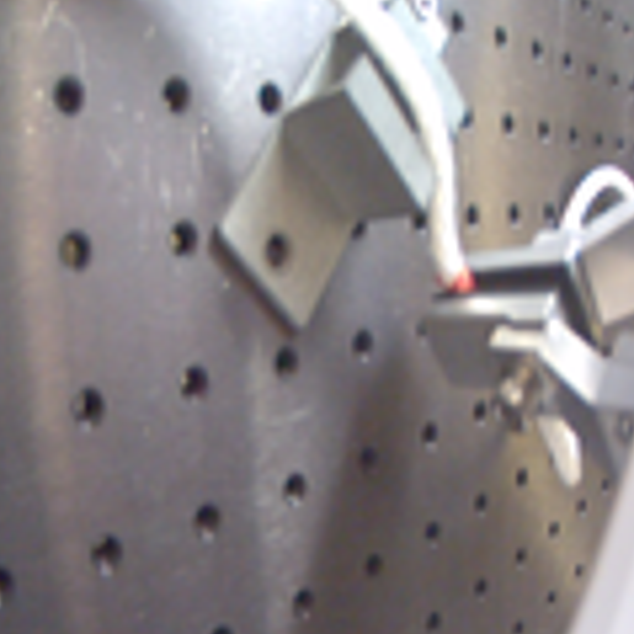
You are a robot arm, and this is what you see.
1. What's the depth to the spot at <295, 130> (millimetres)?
131 mm
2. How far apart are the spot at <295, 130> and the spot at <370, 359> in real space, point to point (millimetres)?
52 mm
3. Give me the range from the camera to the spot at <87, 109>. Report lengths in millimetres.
108 mm
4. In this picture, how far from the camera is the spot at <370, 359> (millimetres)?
154 mm
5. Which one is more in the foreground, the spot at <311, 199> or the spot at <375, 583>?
the spot at <311, 199>
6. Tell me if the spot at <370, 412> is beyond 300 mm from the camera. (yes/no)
no
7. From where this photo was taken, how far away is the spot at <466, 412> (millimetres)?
179 mm
